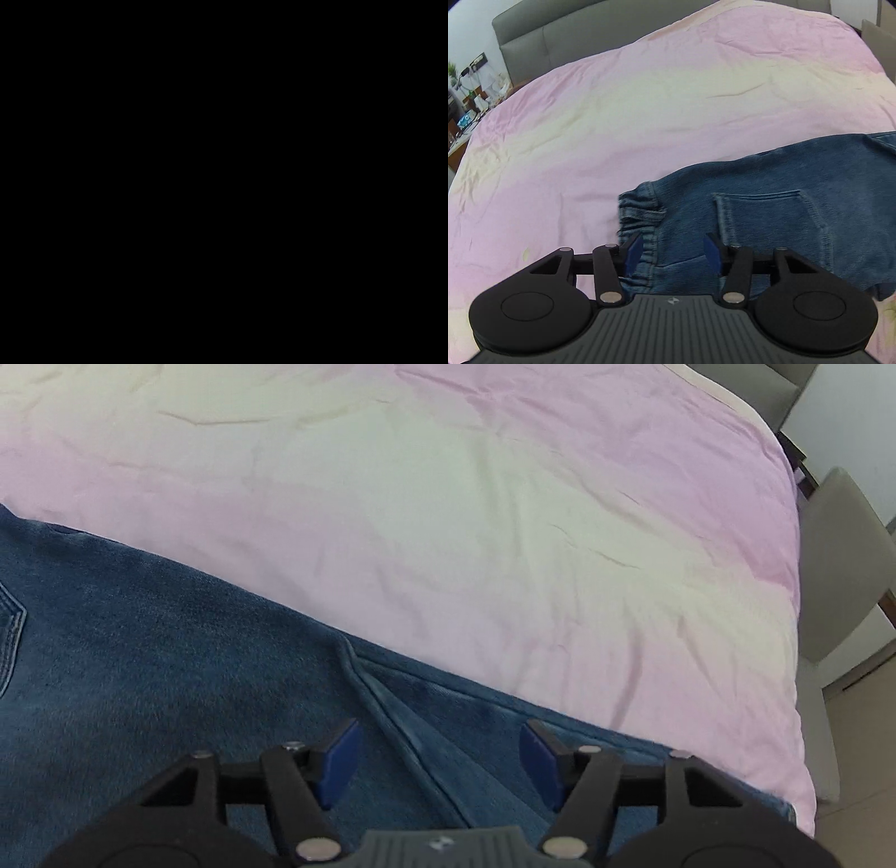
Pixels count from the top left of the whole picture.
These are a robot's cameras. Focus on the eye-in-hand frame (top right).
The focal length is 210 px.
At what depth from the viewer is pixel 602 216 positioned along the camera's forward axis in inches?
10.98

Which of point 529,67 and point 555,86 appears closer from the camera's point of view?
point 555,86

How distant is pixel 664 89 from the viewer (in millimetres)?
433

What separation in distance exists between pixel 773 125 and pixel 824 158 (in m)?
0.11

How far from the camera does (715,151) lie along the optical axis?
31.7cm

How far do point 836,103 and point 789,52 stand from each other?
0.27 m

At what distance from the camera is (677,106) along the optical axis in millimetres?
392

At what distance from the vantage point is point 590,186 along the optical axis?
1.018 ft

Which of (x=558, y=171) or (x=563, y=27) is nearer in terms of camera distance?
(x=558, y=171)

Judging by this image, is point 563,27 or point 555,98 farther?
point 563,27

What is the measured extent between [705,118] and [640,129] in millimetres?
121

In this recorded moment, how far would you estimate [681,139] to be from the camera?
341 millimetres

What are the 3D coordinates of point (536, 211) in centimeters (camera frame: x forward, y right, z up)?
(29.3, -23.9, -4.2)

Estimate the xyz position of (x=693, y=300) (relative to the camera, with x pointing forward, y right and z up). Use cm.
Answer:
(6.0, 0.5, -3.7)

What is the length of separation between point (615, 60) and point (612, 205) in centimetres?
52.3

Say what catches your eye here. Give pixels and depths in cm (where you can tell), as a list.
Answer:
- grey headboard [540,36]: 68.6 cm
- pink sheet [644,112]: 39.5 cm
- elastic waistband [639,221]
- back pocket [770,216]

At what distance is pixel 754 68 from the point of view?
17.76 inches

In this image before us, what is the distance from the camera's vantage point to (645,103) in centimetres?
41.0
